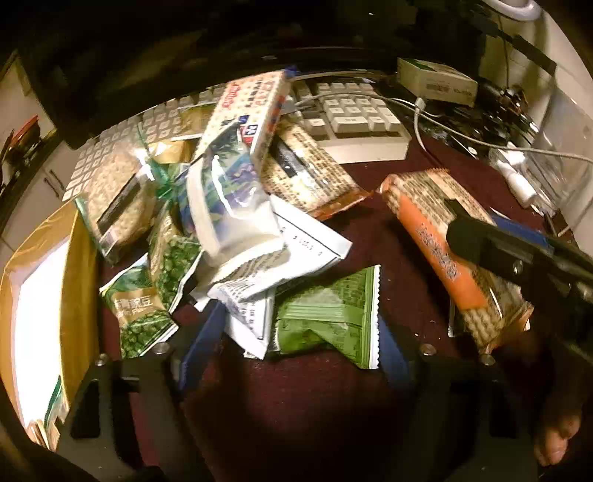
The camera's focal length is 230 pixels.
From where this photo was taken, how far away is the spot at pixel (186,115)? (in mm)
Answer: About 177 millimeters
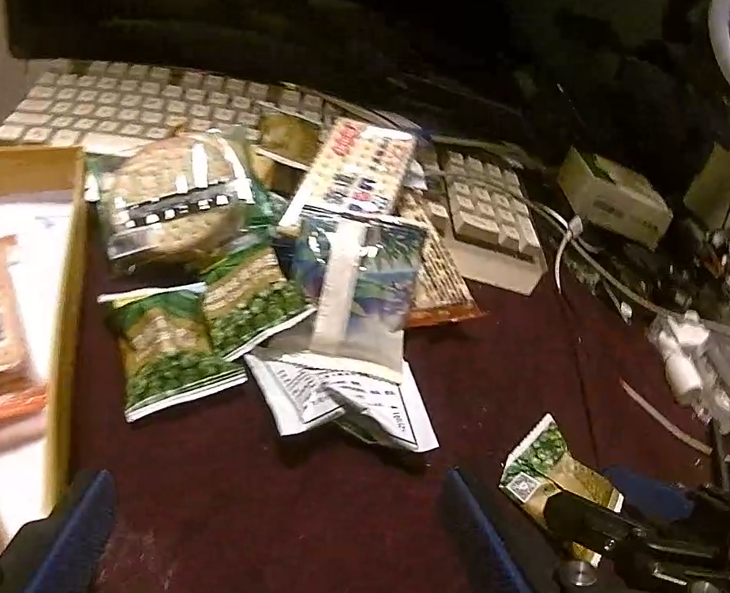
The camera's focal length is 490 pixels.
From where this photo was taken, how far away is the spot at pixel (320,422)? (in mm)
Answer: About 192 millimeters
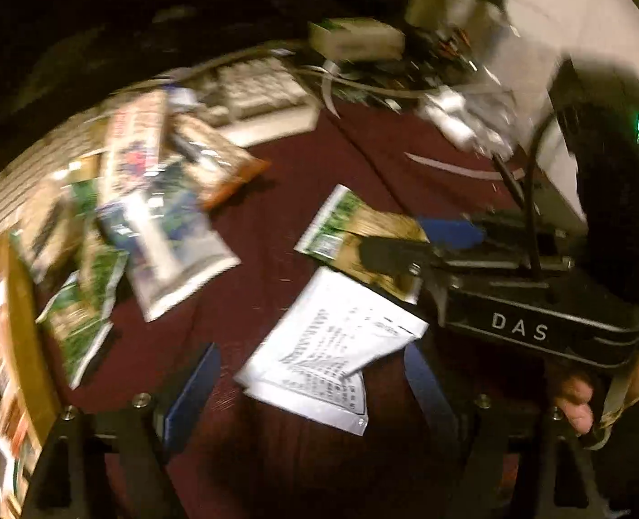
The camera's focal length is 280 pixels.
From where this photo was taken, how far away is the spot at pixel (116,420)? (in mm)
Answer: About 57 millimeters
